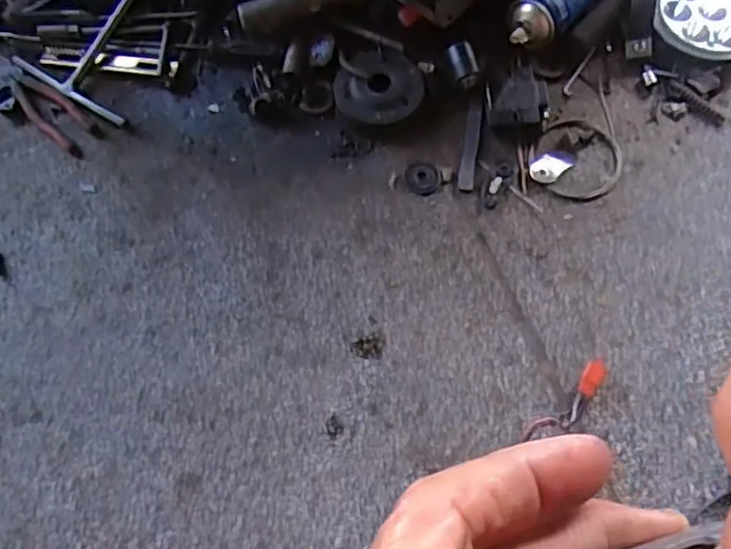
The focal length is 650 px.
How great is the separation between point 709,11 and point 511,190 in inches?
13.51

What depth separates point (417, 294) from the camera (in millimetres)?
677

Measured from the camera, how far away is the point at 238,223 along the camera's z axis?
0.719m

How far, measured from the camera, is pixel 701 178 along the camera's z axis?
28.79 inches

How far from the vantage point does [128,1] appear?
2.665 ft

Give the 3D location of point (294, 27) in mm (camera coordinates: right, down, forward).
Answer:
(-87, -300, 787)

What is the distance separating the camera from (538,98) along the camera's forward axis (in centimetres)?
73.1

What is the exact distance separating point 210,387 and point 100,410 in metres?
0.111

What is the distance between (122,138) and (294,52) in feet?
0.760

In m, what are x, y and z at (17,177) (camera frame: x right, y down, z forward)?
(-0.412, -0.115, 0.762)

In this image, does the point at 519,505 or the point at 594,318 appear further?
the point at 594,318

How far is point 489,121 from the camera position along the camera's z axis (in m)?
0.744

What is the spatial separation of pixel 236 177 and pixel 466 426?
1.235 feet

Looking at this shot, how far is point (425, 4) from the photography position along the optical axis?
2.679 ft

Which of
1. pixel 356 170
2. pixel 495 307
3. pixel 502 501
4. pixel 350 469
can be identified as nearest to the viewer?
pixel 502 501

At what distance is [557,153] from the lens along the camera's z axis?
739mm

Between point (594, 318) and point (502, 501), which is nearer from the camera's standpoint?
point (502, 501)

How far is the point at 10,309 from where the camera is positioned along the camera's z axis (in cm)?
68.8

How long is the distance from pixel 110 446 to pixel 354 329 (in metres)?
0.263

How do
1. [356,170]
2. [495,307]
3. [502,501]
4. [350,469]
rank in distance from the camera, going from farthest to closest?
[356,170], [495,307], [350,469], [502,501]

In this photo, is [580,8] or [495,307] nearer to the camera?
[495,307]

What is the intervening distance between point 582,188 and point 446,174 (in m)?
0.151

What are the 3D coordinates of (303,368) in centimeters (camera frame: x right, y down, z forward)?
(-6.2, 9.4, 64.7)
